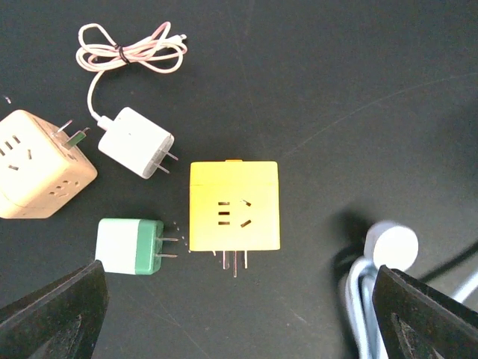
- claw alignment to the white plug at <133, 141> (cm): left: 8.5; up: 0.1
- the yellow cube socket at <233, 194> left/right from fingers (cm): left: 0.6
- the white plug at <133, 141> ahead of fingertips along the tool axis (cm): 14.5
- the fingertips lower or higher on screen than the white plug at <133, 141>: lower
